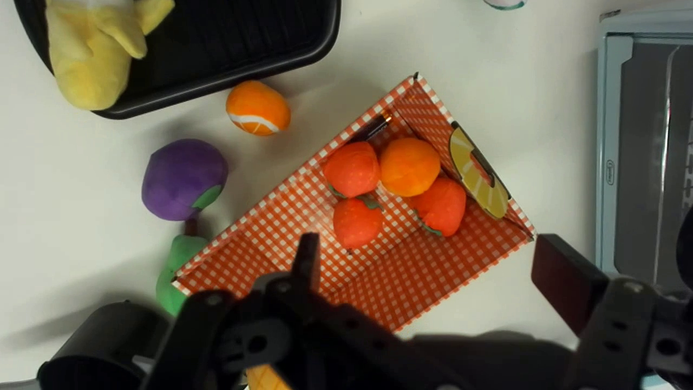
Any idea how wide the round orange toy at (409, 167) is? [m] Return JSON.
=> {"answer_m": 0.055}
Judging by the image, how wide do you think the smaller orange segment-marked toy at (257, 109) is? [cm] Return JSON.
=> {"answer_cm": 5.6}
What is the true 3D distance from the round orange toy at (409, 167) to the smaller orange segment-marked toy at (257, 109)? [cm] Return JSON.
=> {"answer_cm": 14.3}
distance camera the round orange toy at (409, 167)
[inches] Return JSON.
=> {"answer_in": 14.3}
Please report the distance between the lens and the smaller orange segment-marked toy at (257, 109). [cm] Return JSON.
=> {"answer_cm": 33.8}
